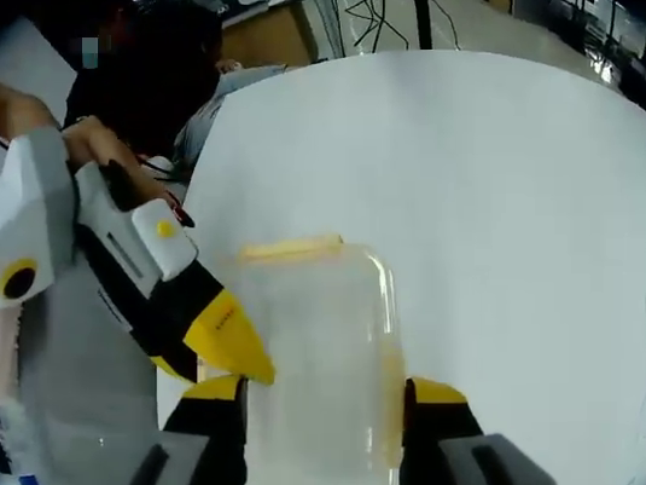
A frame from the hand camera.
From the camera's viewpoint, the farther of the surface at <453, 119> and the container at <319, 358> is the surface at <453, 119>.
The depth at the surface at <476, 108> is 0.241 m.
Comparing the surface at <323, 209> and the surface at <437, 88>, the smaller distance from the camera belongs to the surface at <323, 209>.
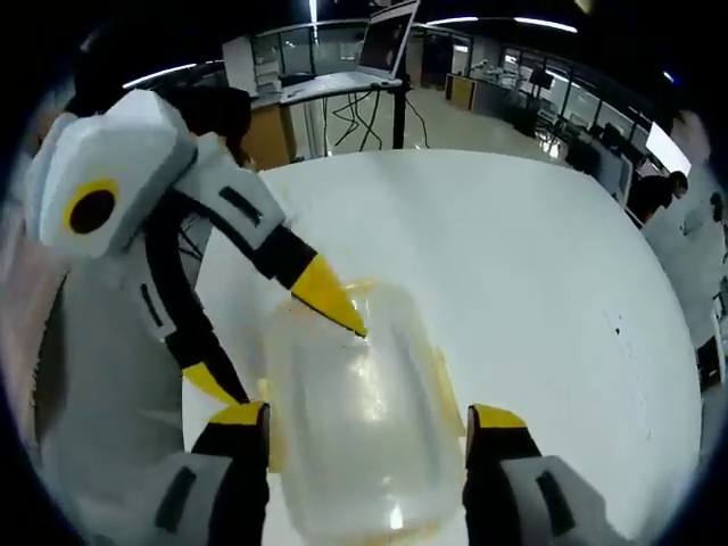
From the camera's viewpoint, the farther of the container at <358, 421> and the surface at <205, 386> is the container at <358, 421>.
The depth at the white table at <535, 262> is 0.275 m.
Comparing the surface at <250, 273> and the surface at <396, 477>, the smaller distance from the camera belongs to the surface at <396, 477>.
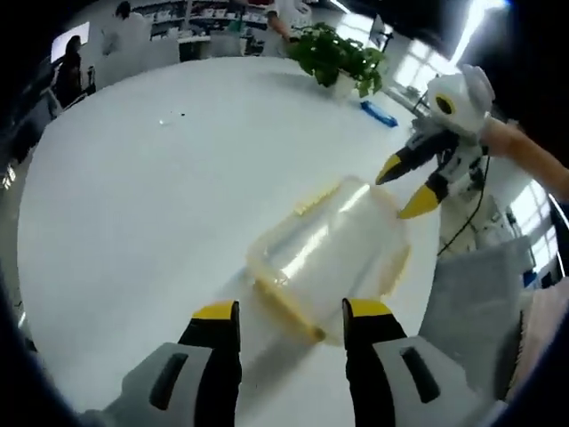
From the camera's viewpoint, the farther of the potted green plant at <342, 55> and the white round table at <133, 205> is the potted green plant.
The depth at the surface at <161, 184> is 0.211 m.
Comparing the surface at <322, 139> and the surface at <189, 165>, the smaller distance from the camera belongs to the surface at <189, 165>.
